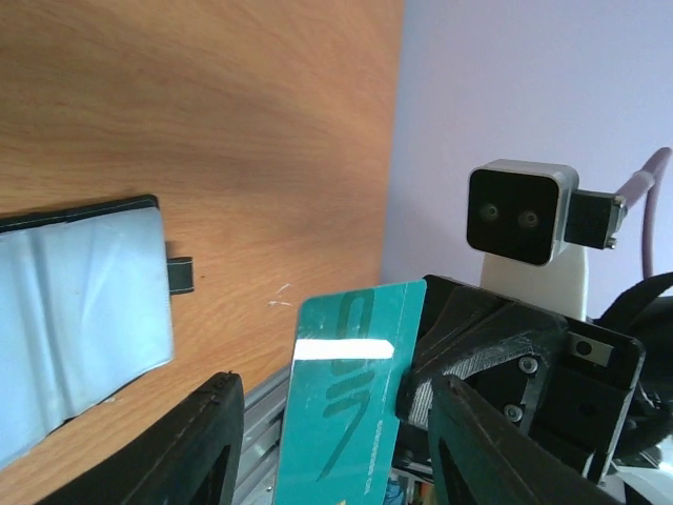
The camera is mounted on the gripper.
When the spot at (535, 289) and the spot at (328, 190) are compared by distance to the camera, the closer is the spot at (535, 289).
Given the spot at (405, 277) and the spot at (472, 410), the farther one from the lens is the spot at (405, 277).
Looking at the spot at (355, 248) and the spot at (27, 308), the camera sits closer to the spot at (27, 308).
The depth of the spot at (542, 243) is 18.0cm.
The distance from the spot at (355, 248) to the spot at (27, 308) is 45.8cm.
